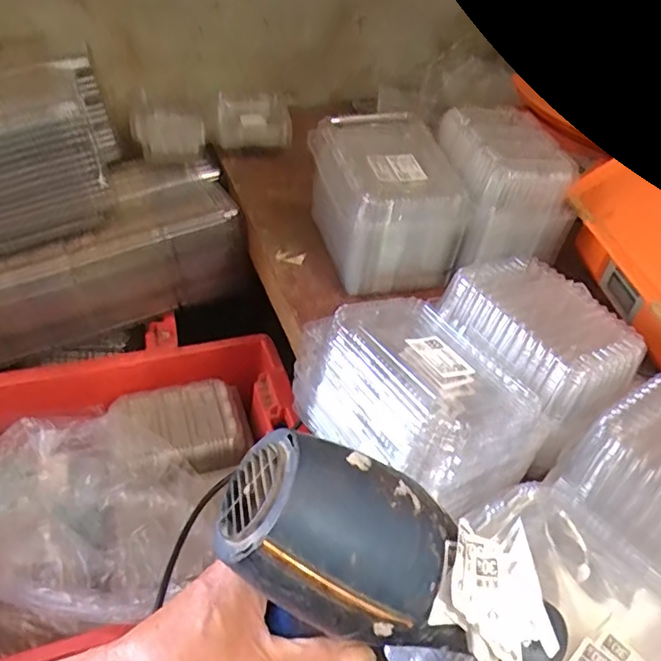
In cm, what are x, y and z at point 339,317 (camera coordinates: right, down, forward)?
(0.9, -1.3, 57.3)

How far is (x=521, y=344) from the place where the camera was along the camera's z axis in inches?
22.89

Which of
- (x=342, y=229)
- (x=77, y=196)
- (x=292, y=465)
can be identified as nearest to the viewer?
(x=292, y=465)

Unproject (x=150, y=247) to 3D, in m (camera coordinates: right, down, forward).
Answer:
(-0.349, -0.162, 1.121)

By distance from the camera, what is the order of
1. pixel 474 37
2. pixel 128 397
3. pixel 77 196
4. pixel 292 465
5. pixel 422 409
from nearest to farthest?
pixel 292 465 < pixel 422 409 < pixel 128 397 < pixel 77 196 < pixel 474 37

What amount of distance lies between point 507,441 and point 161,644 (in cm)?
32.9

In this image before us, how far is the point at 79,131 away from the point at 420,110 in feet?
2.897

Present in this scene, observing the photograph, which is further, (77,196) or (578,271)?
(77,196)

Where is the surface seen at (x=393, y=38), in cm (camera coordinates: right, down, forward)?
(15.4, -71.2, 141.1)

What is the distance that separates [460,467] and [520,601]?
18.7cm

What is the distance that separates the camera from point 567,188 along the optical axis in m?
0.816

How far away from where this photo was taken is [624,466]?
461 mm

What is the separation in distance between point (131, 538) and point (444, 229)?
605 mm

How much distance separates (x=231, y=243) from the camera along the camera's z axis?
1.162m

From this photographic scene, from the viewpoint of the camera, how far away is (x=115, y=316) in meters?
1.171

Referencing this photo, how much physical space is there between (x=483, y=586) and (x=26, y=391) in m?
0.944

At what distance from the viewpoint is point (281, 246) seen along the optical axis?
953mm

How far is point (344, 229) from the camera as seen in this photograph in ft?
2.696

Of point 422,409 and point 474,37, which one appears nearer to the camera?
point 422,409

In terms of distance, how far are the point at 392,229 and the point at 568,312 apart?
26.2 cm

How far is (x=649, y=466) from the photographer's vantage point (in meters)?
0.447

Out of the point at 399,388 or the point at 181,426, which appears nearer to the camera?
the point at 399,388

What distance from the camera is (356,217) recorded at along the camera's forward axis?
78.7 cm
